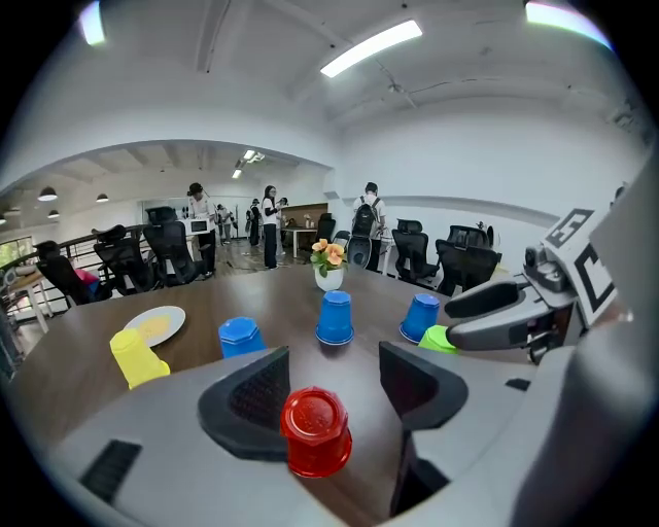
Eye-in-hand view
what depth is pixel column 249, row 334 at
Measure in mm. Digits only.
158
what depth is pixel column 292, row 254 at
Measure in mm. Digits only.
4019
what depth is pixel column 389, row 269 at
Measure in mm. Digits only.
2683
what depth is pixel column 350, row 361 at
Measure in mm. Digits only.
219
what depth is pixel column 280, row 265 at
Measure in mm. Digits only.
3192
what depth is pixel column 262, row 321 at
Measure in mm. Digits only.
296
